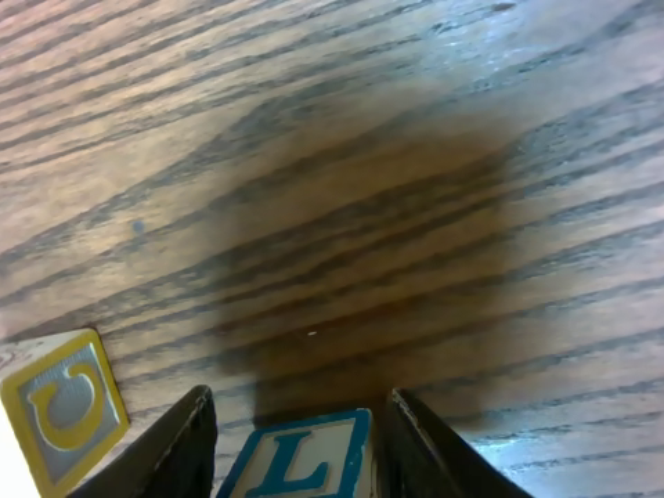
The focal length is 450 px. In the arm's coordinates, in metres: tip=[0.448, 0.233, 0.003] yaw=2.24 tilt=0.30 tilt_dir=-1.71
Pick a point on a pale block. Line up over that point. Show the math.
Pale block: at (306, 457)
Where the gripper would land: (304, 390)
Gap right in the picture: about 0.003 m
Gap up in the picture: about -0.005 m
Picture right, in the arm's axes = (cos(yaw), sin(yaw)) = (cos(2.24), sin(2.24)) = (-0.620, 0.784)
Picture up, in the arm's axes = (-sin(yaw), cos(yaw)) = (-0.784, -0.620)
Move = gap right * picture right + gap up * picture up = 0.003 * (-0.620, 0.784) + (-0.005) * (-0.784, -0.620) = (0.002, 0.005) m
Target = tip + move = (0.448, 0.233) + (0.002, 0.005) = (0.450, 0.238) m
Length of the move = sqrt(0.002^2 + 0.005^2) = 0.005 m
Lined up to begin with (within 0.02 m)? 0.005 < 0.02, so yes
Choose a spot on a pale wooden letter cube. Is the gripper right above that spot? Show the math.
Pale wooden letter cube: at (14, 422)
Where the gripper would land: (304, 390)
Gap right in the picture: about -0.052 m
Gap up in the picture: about 0.002 m
Picture right, in the arm's axes = (cos(yaw), sin(yaw)) = (cos(2.24), sin(2.24)) = (-0.620, 0.784)
Picture up, in the arm's axes = (-sin(yaw), cos(yaw)) = (-0.784, -0.620)
Move = gap right * picture right + gap up * picture up = -0.052 * (-0.620, 0.784) + 0.002 * (-0.784, -0.620) = (0.031, -0.042) m
Target = tip + move = (0.448, 0.233) + (0.031, -0.042) = (0.479, 0.191) m
Length of the move = sqrt(0.031^2 + (-0.042)^2) = 0.052 m
Lined up (within 0.02 m)? 0.052 >= 0.02, so no
